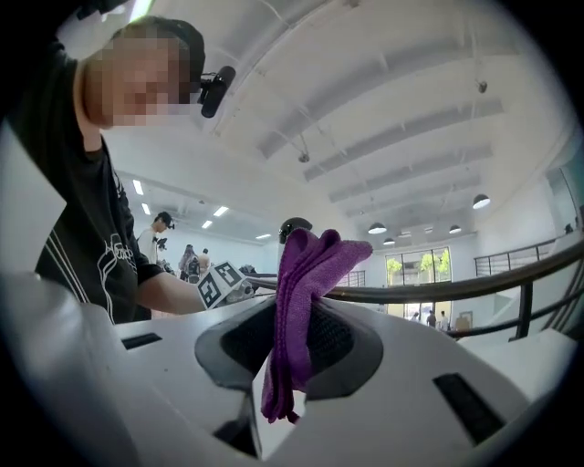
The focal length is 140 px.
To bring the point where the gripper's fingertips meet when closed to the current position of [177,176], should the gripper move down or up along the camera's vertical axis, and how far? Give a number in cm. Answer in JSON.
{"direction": "up", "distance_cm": 100.0}

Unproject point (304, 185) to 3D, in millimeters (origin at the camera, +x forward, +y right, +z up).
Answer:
(4277, 382, 1435)

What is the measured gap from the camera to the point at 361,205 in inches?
205.85

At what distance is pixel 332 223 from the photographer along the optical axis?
544.6 centimetres

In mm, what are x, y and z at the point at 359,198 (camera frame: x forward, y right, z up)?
(4827, 2555, 1209)

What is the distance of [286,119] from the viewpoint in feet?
7.449

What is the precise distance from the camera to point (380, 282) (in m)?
6.579

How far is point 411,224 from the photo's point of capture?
5223mm

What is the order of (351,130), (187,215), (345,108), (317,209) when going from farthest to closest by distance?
1. (187,215)
2. (317,209)
3. (351,130)
4. (345,108)

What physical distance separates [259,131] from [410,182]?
4748 millimetres

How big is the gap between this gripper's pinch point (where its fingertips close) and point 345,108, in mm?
3134

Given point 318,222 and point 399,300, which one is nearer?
point 399,300

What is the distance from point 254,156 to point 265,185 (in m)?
0.761

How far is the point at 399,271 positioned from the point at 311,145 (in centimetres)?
743.0

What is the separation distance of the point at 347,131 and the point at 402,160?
2.016 metres

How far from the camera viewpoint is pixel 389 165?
3.349 metres

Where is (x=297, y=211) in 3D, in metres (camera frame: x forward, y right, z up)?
(4.096, 0.138, 0.577)

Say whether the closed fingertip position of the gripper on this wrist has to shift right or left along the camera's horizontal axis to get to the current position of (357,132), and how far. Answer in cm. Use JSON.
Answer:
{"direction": "right", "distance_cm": 148.1}

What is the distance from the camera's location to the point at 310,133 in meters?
2.692

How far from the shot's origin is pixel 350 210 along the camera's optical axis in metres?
5.671

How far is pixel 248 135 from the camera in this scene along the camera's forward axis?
251.6cm

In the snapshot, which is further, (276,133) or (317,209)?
(317,209)

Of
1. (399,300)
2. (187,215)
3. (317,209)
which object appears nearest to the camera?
(399,300)

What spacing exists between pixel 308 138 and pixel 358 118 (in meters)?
1.165

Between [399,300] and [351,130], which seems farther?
[351,130]

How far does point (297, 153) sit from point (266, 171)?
893 millimetres

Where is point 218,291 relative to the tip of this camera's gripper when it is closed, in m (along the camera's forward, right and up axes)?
(0.110, -0.125, -0.056)
